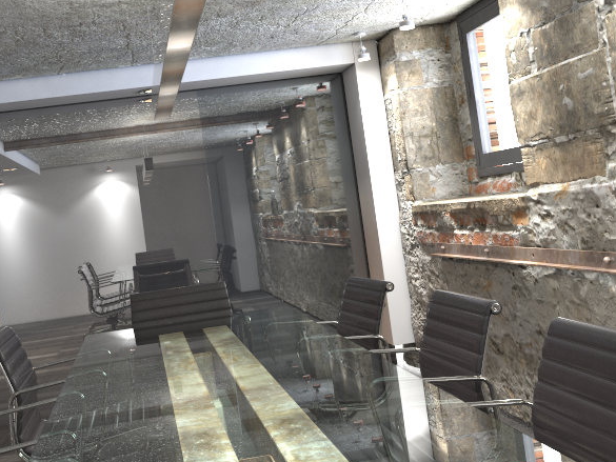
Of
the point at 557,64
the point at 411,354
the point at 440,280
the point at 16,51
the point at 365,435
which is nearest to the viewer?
the point at 365,435

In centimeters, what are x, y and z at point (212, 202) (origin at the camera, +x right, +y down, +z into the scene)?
(-64, -19, 618)

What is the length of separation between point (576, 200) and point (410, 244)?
2.29m

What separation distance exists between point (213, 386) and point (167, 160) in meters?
3.80

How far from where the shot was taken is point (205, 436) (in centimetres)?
196

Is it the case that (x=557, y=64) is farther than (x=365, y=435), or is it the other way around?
(x=557, y=64)

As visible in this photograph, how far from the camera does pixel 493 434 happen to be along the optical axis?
1.71 m

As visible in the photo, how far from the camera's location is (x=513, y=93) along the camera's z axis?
13.2ft

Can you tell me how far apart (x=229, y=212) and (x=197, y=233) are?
0.25 metres

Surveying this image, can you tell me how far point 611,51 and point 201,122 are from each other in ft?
11.2

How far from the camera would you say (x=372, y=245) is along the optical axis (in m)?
6.18

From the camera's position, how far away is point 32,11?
3955 mm

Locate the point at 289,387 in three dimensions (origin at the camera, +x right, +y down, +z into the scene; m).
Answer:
(-0.05, 0.39, 2.37)

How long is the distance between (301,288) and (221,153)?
1.05 meters

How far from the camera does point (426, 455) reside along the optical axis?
5.35ft

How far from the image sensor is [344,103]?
6338 millimetres

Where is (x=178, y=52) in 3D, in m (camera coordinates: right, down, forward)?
(-0.36, -0.50, 2.57)

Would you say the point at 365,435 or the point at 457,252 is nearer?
the point at 365,435

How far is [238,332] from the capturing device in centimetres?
358

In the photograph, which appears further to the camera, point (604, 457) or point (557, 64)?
point (557, 64)

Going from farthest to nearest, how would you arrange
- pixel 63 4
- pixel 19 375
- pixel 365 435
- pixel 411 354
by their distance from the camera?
pixel 411 354
pixel 63 4
pixel 19 375
pixel 365 435

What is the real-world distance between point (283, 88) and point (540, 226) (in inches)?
108

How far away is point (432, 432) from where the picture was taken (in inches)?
70.0
